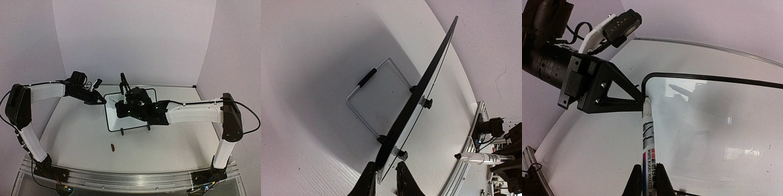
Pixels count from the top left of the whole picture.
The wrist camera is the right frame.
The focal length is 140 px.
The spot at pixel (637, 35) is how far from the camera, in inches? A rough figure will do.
28
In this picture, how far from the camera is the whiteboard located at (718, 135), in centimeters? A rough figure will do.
16
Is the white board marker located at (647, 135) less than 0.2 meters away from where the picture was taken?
Yes.
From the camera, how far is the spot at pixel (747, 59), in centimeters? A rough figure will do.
39
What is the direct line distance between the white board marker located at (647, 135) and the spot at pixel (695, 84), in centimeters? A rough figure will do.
9
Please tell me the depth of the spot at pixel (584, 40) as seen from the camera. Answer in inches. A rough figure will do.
6
